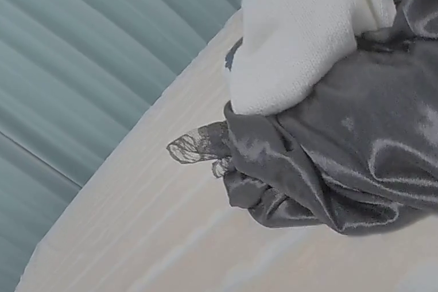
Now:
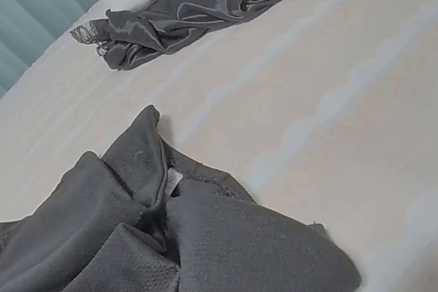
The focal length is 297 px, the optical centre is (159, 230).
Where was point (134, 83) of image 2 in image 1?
[274, 279]
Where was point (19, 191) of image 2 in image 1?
out of view
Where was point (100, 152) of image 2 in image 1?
out of view
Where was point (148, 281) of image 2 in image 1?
out of view
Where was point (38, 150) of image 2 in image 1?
out of view
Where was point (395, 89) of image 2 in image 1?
out of view
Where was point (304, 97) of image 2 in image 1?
out of view
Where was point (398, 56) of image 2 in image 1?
out of view
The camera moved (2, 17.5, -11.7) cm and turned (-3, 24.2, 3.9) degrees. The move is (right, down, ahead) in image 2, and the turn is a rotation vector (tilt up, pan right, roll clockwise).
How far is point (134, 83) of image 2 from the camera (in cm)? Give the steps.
Match in image 1: (274, 279)
Lens distortion: too large to triangulate
Estimated depth ≈ 29.8 cm
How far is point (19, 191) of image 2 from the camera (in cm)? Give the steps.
Match in image 1: out of view, so can't triangulate
Estimated depth ≈ 34.3 cm
